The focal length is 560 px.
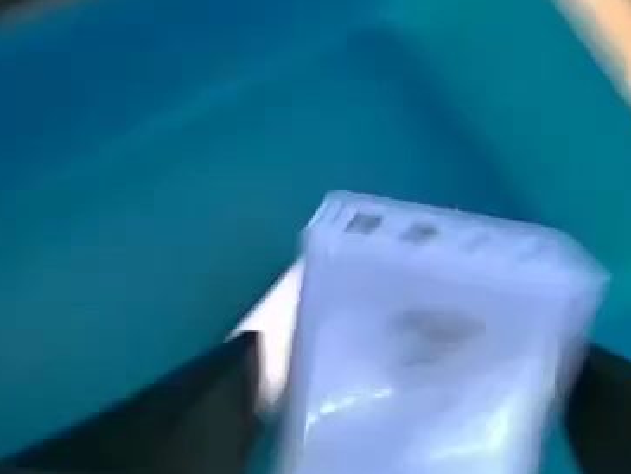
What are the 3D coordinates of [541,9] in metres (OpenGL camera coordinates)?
(0.087, 0.087, -0.211)

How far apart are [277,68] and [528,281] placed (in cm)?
16.0

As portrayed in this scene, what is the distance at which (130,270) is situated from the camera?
177 millimetres

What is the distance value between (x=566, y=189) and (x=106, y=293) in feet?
0.618

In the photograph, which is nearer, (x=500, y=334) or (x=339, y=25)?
(x=500, y=334)

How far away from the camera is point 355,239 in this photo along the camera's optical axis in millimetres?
92

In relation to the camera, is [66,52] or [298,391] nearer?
[298,391]

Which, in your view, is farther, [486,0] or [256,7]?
[486,0]

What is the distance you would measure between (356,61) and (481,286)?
0.175 meters

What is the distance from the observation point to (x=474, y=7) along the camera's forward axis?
0.227 metres

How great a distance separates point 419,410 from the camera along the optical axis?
0.300 feet

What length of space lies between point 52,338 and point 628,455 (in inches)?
5.81

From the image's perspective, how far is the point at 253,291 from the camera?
0.626 ft

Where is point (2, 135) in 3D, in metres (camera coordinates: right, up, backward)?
(-0.076, 0.025, -0.142)

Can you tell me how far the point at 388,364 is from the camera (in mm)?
92

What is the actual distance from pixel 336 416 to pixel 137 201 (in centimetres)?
11.8

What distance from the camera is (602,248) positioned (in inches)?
9.38

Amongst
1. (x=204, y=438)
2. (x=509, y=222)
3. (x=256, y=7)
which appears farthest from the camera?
(x=509, y=222)

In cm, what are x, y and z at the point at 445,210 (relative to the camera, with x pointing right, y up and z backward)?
(5.6, 1.1, -23.6)

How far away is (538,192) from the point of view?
0.814 feet

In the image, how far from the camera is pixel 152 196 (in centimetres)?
18.8

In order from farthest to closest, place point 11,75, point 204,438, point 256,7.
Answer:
point 256,7, point 11,75, point 204,438

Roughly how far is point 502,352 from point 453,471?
0.022 metres
